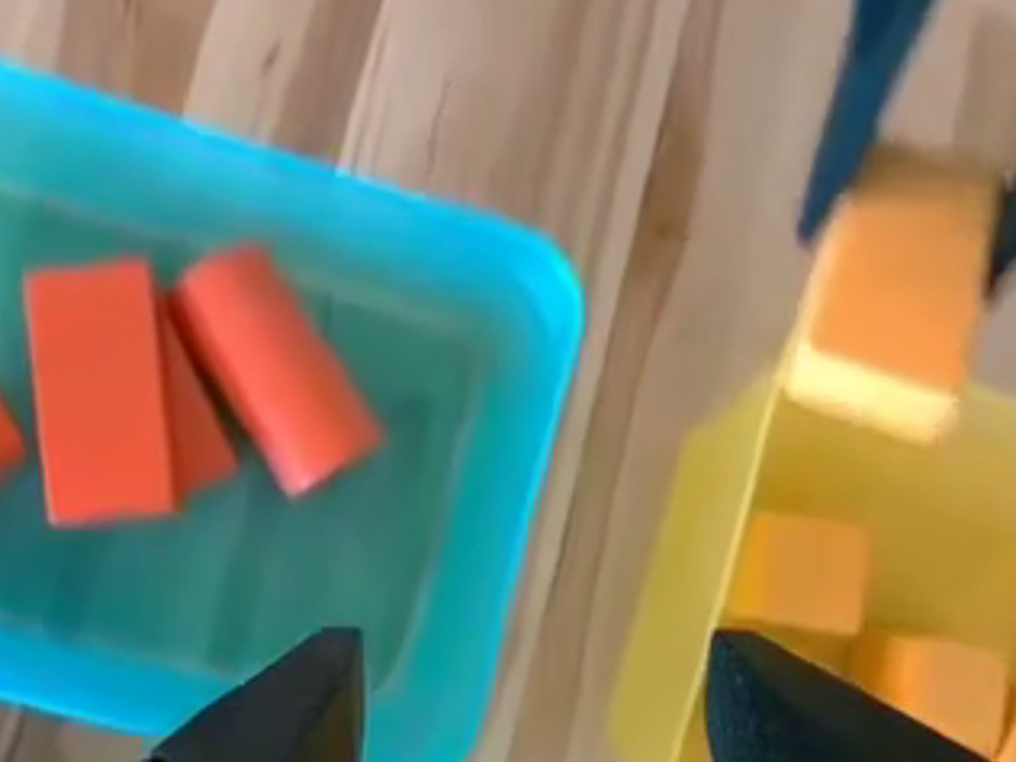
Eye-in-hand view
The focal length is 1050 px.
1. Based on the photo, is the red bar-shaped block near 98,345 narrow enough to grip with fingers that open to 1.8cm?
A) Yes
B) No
B
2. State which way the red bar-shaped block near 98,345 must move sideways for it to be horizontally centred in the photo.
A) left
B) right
B
